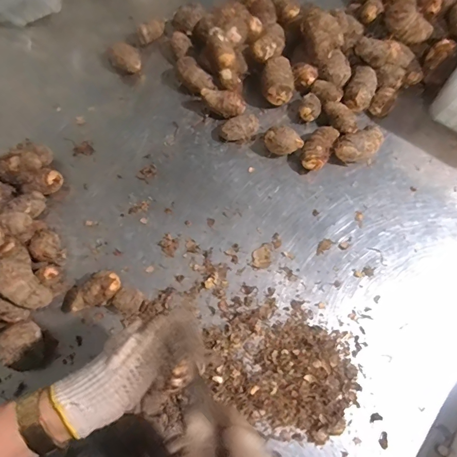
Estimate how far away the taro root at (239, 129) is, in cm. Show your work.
Endpoints: (219, 135), (258, 121)
True size ≈ 7.1 cm
Size in pixels = √((258 - 219)² + (135 - 121)²) = 41 px
Focal length ≈ 370 px
Distance = focal length × true size / size in pixels = 370 × 7.1 / 41 = 64.1 cm
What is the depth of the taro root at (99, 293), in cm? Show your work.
Endpoints: (71, 311), (113, 271)
True size ≈ 8.2 cm
Size in pixels = √((113 - 71)² + (311 - 271)²) = 58 px
Distance = focal length × true size / size in pixels = 370 × 8.2 / 58 = 52.3 cm
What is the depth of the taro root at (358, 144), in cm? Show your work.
Endpoints: (334, 154), (383, 136)
True size ≈ 8.6 cm
Size in pixels = √((383 - 334)² + (154 - 136)²) = 52 px
Distance = focal length × true size / size in pixels = 370 × 8.6 / 52 = 61.2 cm
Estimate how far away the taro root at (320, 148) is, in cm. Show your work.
Endpoints: (328, 126), (308, 170)
True size ≈ 8.0 cm
Size in pixels = √((328 - 308)² + (170 - 126)²) = 48 px
Distance = focal length × true size / size in pixels = 370 × 8.0 / 48 = 61.7 cm
